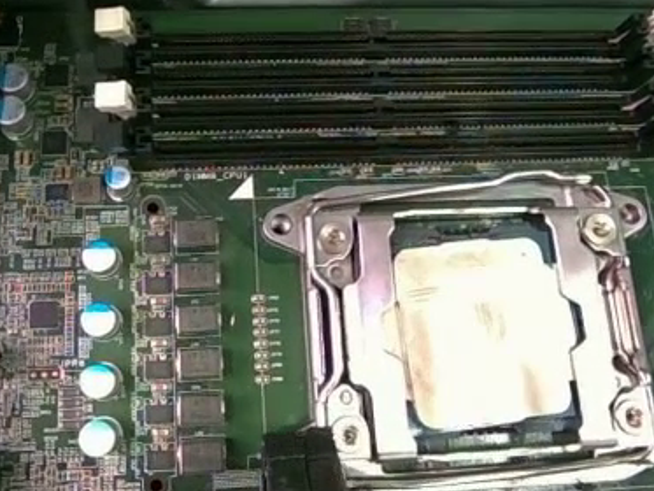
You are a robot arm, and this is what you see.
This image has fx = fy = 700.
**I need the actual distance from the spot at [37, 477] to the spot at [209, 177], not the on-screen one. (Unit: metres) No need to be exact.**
Around 0.08 m.

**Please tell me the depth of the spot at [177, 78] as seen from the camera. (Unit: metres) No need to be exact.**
Around 0.18 m.

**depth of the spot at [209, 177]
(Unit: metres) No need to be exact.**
Around 0.18 m.

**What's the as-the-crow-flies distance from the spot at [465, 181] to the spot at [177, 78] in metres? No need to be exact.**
Around 0.08 m.

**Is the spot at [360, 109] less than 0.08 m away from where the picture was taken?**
No.

